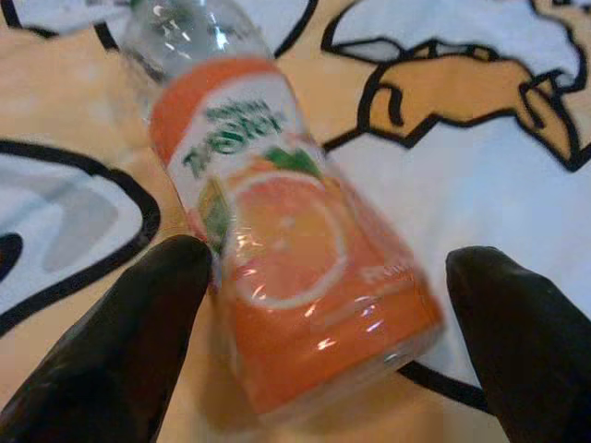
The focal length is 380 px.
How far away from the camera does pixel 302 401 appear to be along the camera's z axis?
0.269ft

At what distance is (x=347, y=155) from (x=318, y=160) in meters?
0.047

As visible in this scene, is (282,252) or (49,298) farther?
(49,298)

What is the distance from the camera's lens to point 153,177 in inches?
5.34

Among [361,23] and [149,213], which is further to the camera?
[361,23]

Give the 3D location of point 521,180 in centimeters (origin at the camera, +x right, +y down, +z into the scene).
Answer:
(8.8, -1.6, 14.8)

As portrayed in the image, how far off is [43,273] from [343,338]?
3.67 inches

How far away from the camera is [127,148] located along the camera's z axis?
14.2 centimetres

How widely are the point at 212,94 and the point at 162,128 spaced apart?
0.021 m

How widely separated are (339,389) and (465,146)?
11.7 cm

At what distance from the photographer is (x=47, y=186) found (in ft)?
0.423

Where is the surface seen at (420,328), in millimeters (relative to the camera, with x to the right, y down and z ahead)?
(27, 23, 82)

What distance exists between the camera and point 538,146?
0.161 metres

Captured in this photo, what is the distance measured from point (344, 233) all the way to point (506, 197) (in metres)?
0.086

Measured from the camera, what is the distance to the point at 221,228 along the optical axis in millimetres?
97

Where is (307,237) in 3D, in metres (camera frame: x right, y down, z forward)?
(0.002, 0.004, 0.089)

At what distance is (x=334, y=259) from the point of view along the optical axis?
0.086 m

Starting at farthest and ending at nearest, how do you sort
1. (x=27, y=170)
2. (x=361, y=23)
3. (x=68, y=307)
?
1. (x=361, y=23)
2. (x=27, y=170)
3. (x=68, y=307)

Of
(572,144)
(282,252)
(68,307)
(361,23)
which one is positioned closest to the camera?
(282,252)

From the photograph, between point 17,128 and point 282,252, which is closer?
point 282,252

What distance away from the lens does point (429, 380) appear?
0.106m

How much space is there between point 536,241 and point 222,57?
0.407 ft

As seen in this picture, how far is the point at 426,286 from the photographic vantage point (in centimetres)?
9.4
